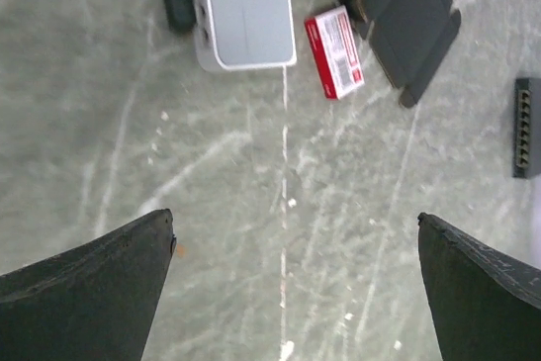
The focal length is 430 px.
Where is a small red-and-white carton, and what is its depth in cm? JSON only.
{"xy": [327, 27], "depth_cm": 34.4}
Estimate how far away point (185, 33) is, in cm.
27.5
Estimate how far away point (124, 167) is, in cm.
25.5
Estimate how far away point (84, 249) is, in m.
0.105
